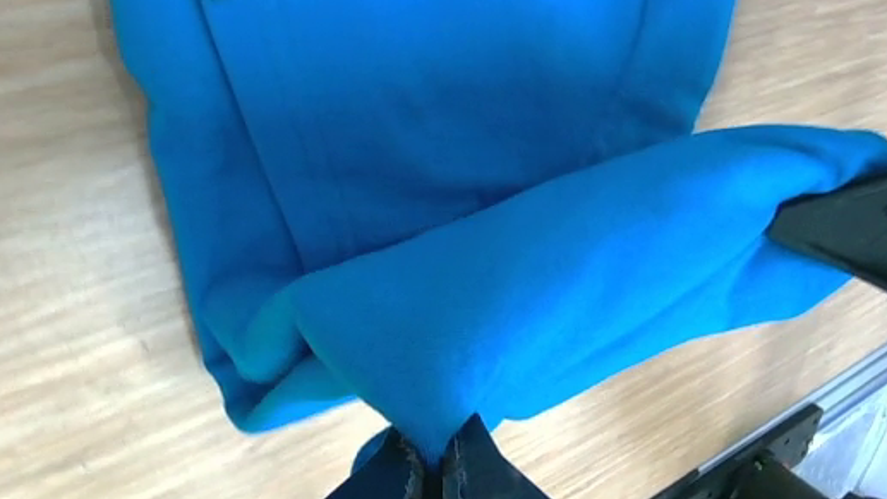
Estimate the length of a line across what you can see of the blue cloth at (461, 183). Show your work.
Real size ≈ 21.4 cm
Edges: (162, 183), (838, 183)
Size in pixels = 838 - 162 = 676 px
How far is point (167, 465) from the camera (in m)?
0.242
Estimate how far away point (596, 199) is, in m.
0.196
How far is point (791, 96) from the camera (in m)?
0.348
